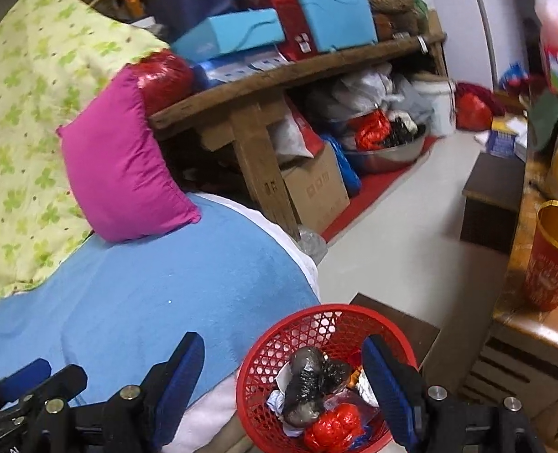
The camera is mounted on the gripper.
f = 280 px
**Question:** Which one is more distant from the lens: point (484, 410) or point (386, 177)? Reply in plain English.
**Answer:** Out of point (484, 410) and point (386, 177), the one further from the camera is point (386, 177).

**Question:** How far back from the lens is point (152, 341)? Reply in plain English.
**Answer:** Point (152, 341) lies at roughly 0.372 m from the camera.

**Question:** Tell me the distance between the camera and point (368, 34). Reply in plain English.
**Answer:** From where the picture was taken, point (368, 34) is about 0.959 m away.

**Question:** What is the Euclidean distance between point (63, 383) and point (484, 410)? Reply in plain English.
**Answer:** The distance from point (63, 383) to point (484, 410) is 0.208 m.

**Question:** Point (156, 399) or point (63, 383): which one is farther away from the camera? Reply in plain English.
**Answer:** Checking point (156, 399) against point (63, 383), the farther from the camera turns out to be point (63, 383).

**Question:** How much distance separates the camera from point (308, 376)? Reply in plain English.
**Answer:** The depth of point (308, 376) is 0.327 m.

**Question:** Distance from point (156, 399) to point (152, 341)? Reply in plain English.
**Answer:** The actual distance between point (152, 341) and point (156, 399) is close to 0.362 m.

